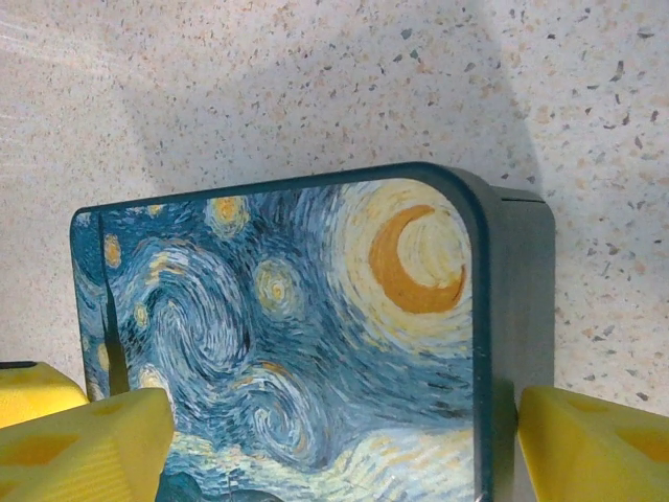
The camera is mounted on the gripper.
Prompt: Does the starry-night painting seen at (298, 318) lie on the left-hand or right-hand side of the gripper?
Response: left

